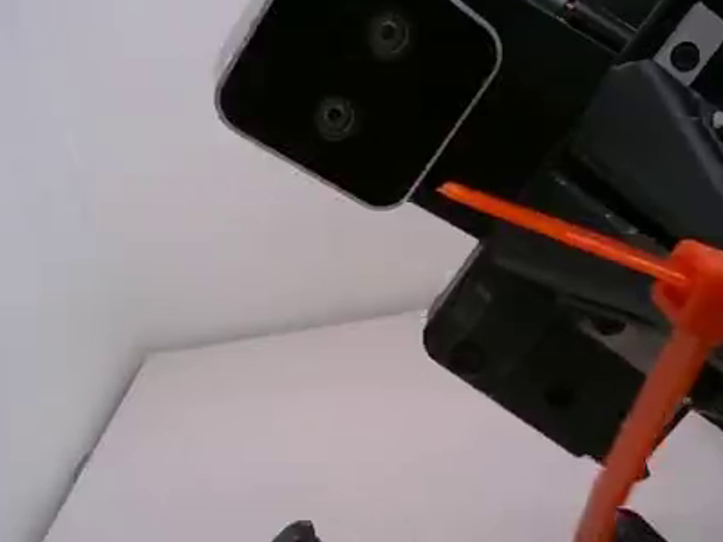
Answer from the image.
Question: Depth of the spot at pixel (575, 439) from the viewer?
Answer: 15.3 centimetres

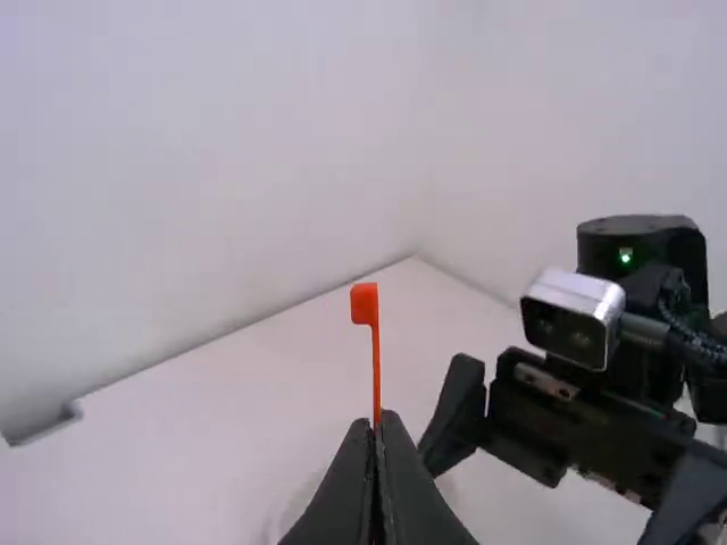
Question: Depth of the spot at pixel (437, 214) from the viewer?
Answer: 103.9 centimetres

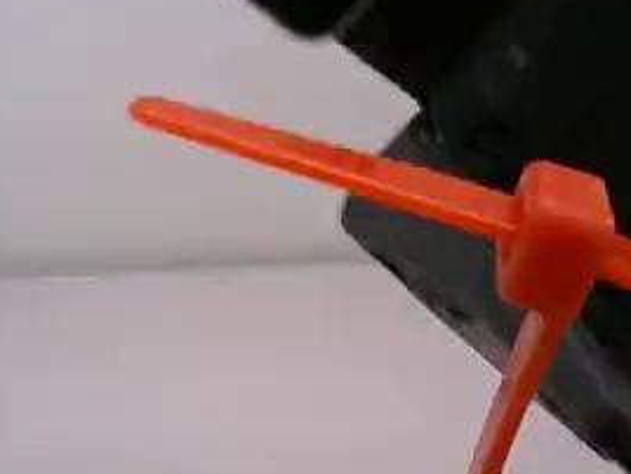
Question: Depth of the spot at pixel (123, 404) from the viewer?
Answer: 77.8 centimetres

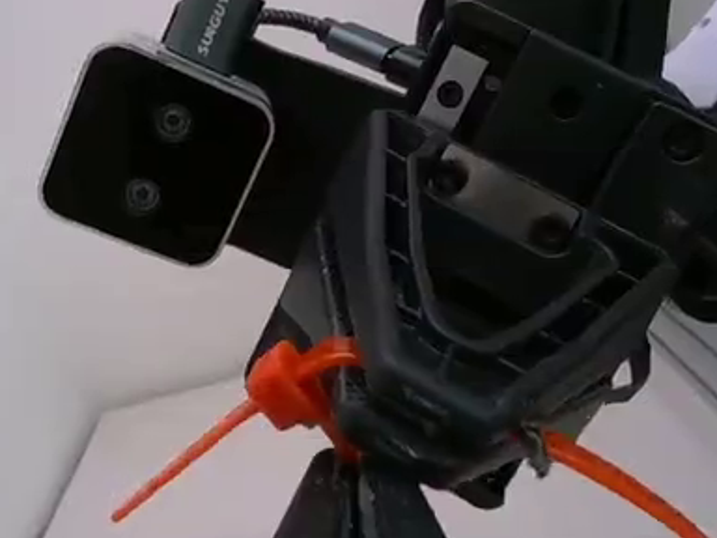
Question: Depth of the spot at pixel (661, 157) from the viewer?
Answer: 13.8 centimetres

